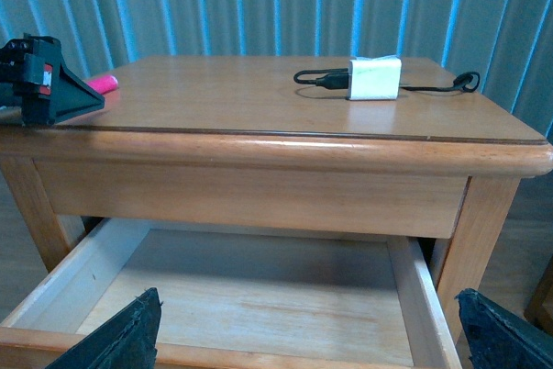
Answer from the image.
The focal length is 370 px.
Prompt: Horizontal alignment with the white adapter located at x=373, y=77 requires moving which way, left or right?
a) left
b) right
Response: b) right

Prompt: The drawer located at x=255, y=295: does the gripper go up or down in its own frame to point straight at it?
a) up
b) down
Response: b) down

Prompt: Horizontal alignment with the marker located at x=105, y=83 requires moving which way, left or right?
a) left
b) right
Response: a) left

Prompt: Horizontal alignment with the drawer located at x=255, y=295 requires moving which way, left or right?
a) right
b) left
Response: b) left

